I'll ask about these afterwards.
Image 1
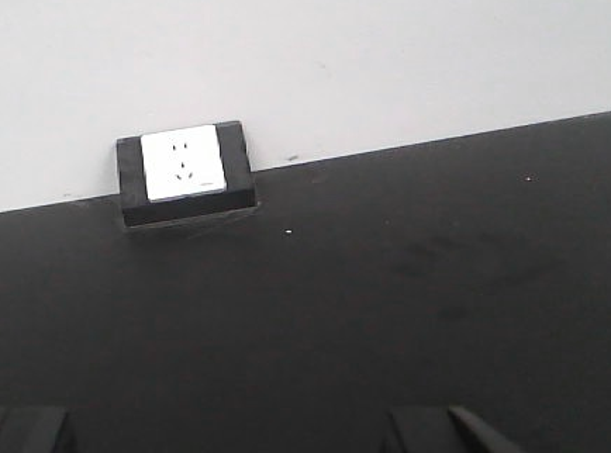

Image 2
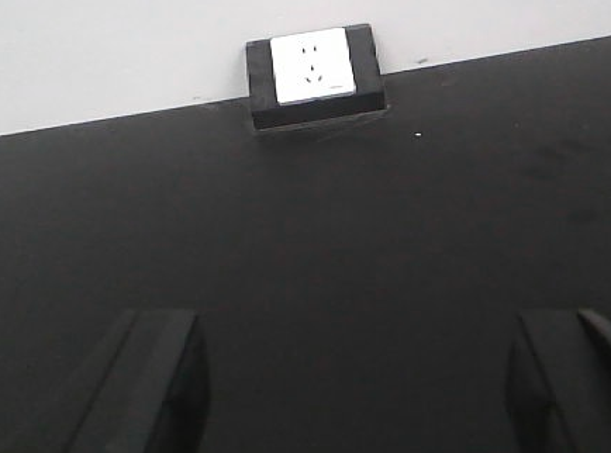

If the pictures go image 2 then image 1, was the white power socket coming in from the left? no
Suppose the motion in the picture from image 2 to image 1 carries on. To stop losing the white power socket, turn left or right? left
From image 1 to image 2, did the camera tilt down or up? down
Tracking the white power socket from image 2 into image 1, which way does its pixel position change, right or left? left
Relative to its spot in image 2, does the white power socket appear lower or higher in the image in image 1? lower
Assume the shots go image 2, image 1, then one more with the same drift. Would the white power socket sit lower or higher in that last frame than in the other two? lower
